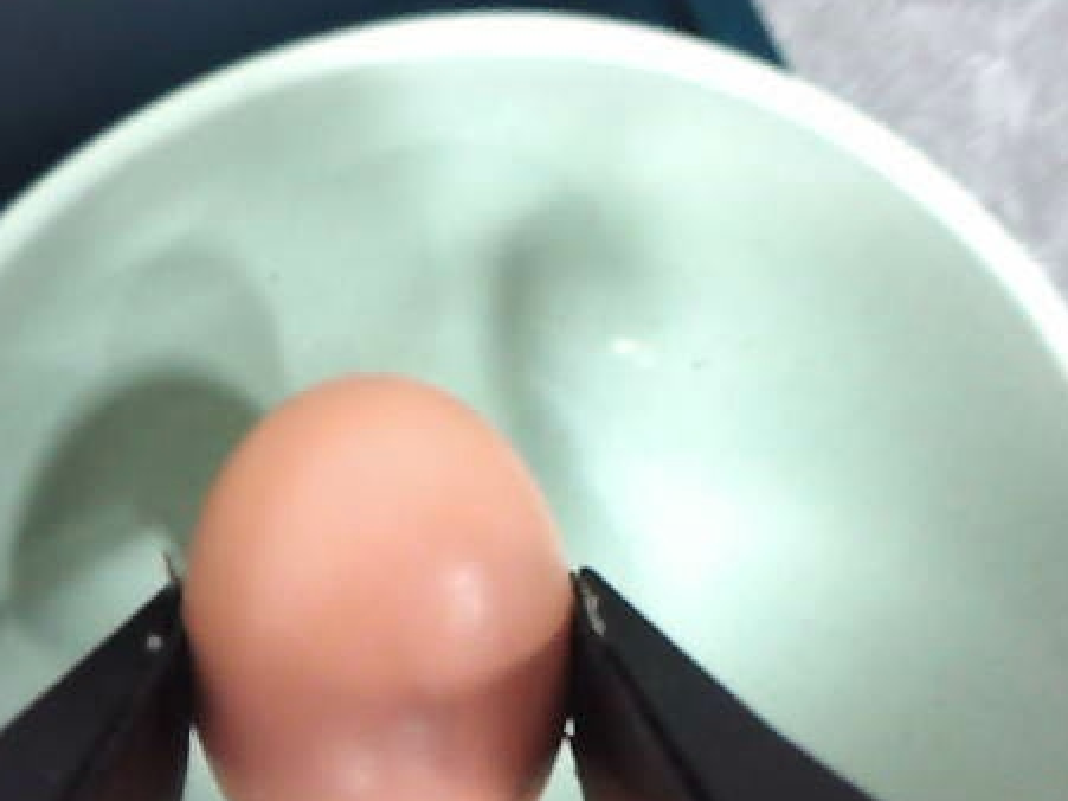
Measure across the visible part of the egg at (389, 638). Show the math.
Physical size ≈ 3.7 cm
Edge pixels: (190, 638), (569, 638)
Size in the image = 569 − 190 = 379 px
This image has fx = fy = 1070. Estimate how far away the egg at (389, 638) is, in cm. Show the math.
Depth = focal length × physical size ÷ size in the image = 1070 × 3.7 ÷ 379 = 10.4 cm
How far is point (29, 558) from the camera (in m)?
0.132
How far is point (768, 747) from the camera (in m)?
0.087
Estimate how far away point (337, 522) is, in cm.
10.0
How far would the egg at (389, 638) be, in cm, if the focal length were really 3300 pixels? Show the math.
Depth = focal length × physical size ÷ size in the image = 3300 × 3.7 ÷ 379 = 32.2 cm
